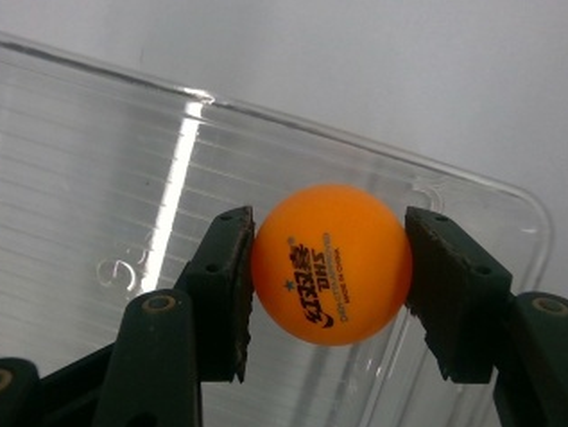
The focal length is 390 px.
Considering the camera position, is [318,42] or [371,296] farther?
[318,42]

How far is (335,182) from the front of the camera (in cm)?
16.6

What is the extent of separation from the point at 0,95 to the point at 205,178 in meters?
0.102

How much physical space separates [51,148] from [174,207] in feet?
0.209

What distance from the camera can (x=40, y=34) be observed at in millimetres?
178

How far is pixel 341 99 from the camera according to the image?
0.163 metres

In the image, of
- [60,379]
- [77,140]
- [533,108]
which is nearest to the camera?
[60,379]

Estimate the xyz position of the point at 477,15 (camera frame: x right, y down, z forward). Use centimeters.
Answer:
(7.8, -7.9, 15.2)

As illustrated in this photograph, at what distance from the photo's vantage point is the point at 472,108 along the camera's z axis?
0.157 m

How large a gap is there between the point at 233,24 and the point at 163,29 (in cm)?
3.1

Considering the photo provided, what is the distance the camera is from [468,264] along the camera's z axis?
6.7 centimetres

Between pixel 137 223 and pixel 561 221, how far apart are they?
0.606ft

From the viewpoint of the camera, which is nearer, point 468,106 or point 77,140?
point 468,106

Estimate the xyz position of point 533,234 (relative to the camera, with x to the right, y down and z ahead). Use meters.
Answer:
(0.105, 0.009, 0.160)

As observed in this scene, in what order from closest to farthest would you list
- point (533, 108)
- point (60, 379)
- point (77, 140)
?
point (60, 379), point (533, 108), point (77, 140)

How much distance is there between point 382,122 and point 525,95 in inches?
2.29

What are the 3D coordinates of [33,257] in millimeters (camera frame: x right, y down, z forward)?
(-120, 21, 190)

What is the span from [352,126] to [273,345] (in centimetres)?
10.5

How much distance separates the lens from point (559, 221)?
15.8 cm

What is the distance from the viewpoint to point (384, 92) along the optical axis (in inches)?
6.32

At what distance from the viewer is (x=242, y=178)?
0.171 metres

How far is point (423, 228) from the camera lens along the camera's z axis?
8.4 centimetres

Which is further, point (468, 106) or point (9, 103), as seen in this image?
point (9, 103)
